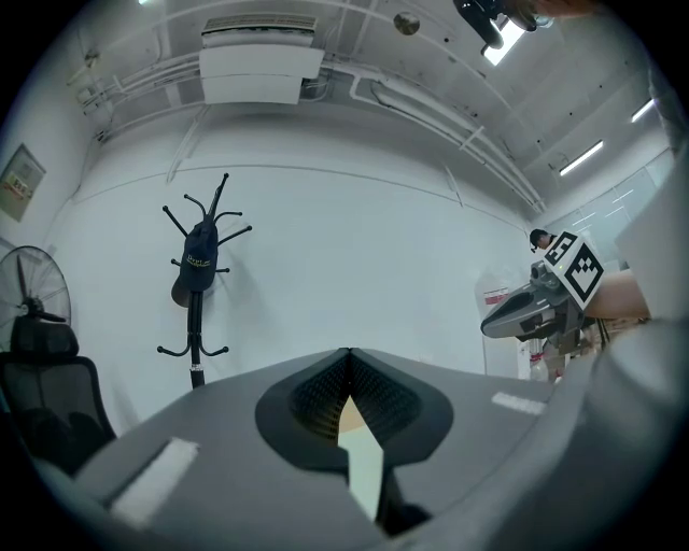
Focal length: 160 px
Where in the image do you see the coat stand, and how far from the camera (in centimetres)? (197, 282), 44.0 centimetres
